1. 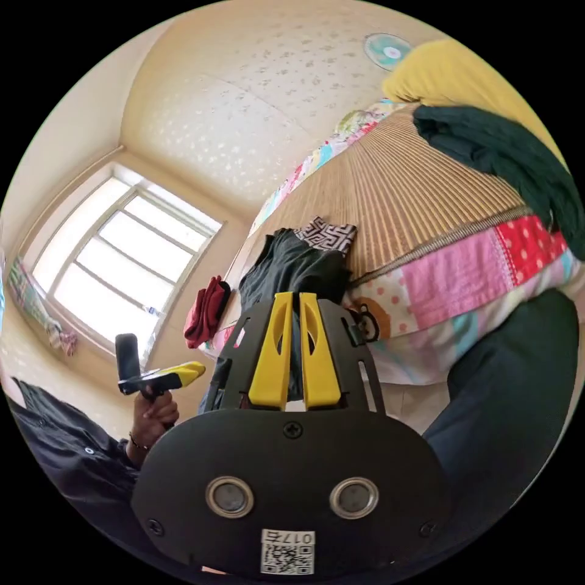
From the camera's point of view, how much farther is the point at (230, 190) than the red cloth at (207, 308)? The point at (230, 190) is 1.01 m farther back.
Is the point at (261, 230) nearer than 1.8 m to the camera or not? yes
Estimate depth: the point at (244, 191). Estimated at 1.76 m.
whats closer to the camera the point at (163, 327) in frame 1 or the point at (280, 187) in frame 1 Looks like the point at (163, 327) in frame 1.
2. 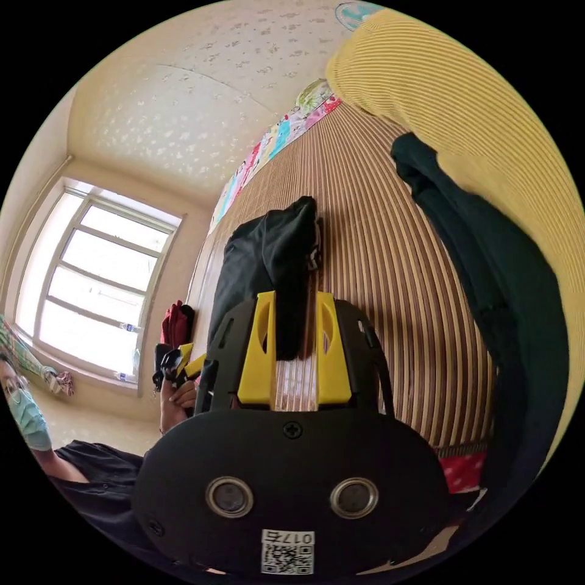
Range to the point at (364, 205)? Close to 0.21 m.
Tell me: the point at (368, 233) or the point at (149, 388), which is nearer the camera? The closer one is the point at (368, 233).
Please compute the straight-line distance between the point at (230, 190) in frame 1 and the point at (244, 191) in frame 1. Around 0.19 m.
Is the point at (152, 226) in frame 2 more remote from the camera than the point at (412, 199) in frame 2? yes
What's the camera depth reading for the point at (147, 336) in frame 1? 1.31 m.
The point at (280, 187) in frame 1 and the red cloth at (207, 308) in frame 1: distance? Somewhere around 1.49 m.
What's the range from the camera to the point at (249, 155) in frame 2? Its depth is about 1.17 m.
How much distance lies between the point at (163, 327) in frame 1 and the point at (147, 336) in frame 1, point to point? It comes to 0.23 m.
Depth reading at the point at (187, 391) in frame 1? Its depth is about 1.32 m.
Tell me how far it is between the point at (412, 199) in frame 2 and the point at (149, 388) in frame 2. Close to 2.06 m.
